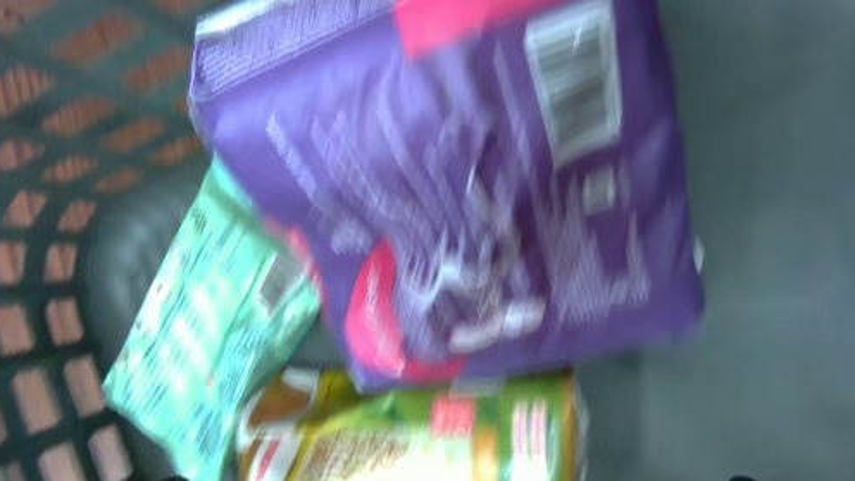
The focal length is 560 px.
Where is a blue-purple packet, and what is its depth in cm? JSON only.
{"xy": [442, 137], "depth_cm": 13.4}
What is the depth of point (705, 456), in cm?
21.6
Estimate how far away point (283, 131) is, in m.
0.141
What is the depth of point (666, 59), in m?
0.135
